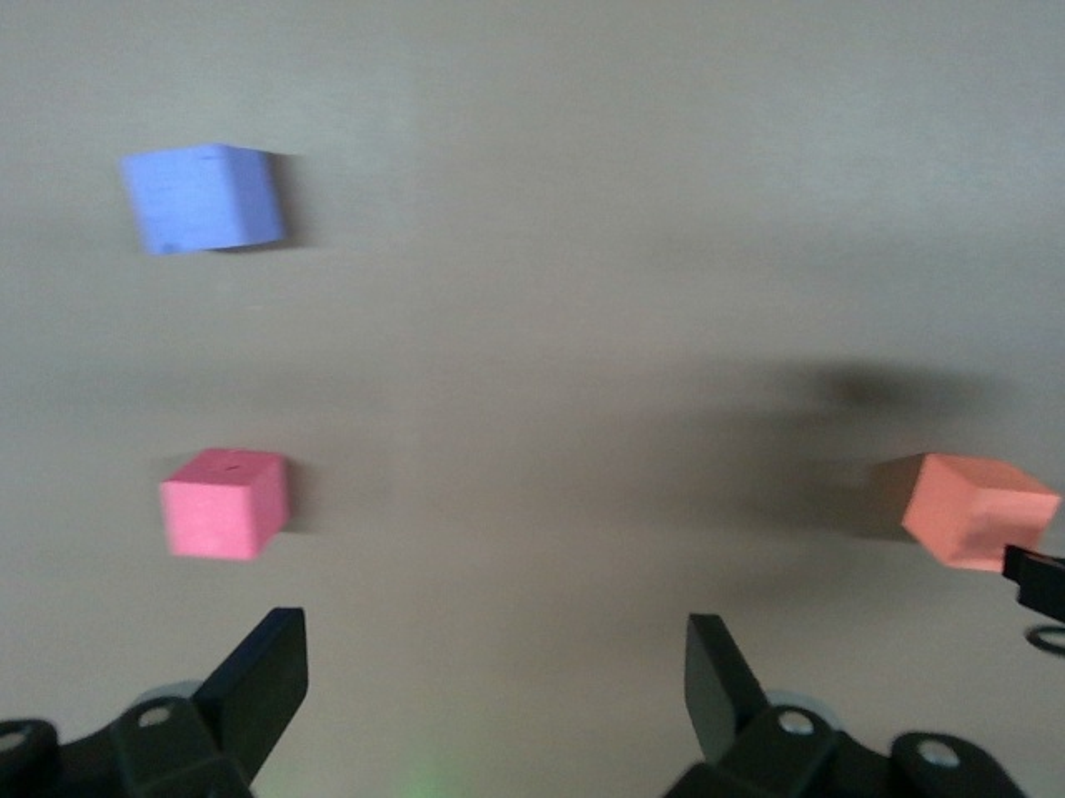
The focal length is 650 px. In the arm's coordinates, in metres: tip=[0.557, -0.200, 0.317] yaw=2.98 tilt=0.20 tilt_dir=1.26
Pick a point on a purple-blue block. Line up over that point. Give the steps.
Purple-blue block: at (202, 198)
Going straight down, the gripper lands at: (536, 367)
Error right in the image ≈ -0.197 m
Error up in the image ≈ 0.121 m
Image right, in the arm's axes = (cos(yaw), sin(yaw)) = (cos(2.98), sin(2.98)) = (-0.987, 0.161)
Image up, in the arm's axes = (-sin(yaw), cos(yaw)) = (-0.161, -0.987)
Move = error right × image right + error up × image up = -0.197 × (-0.987, 0.161) + 0.121 × (-0.161, -0.987) = (0.175, -0.151) m
Target = tip + move = (0.557, -0.200) + (0.175, -0.151) = (0.732, -0.351) m
Length of the move = √(0.175² + (-0.151)²) = 0.231 m
Lined up before the move (within 0.02 m)? 0.231 ≥ 0.02, so no
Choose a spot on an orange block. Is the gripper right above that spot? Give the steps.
Orange block: at (974, 506)
Going straight down, the gripper lands at: (536, 367)
Error right in the image ≈ 0.300 m
Error up in the image ≈ -0.087 m
Image right, in the arm's axes = (cos(yaw), sin(yaw)) = (cos(2.98), sin(2.98)) = (-0.987, 0.161)
Image up, in the arm's axes = (-sin(yaw), cos(yaw)) = (-0.161, -0.987)
Move = error right × image right + error up × image up = 0.300 × (-0.987, 0.161) + (-0.087) × (-0.161, -0.987) = (-0.282, 0.134) m
Target = tip + move = (0.557, -0.200) + (-0.282, 0.134) = (0.275, -0.066) m
Length of the move = √((-0.282)² + 0.134²) = 0.312 m
Lined up (within 0.02 m)? 0.312 ≥ 0.02, so no
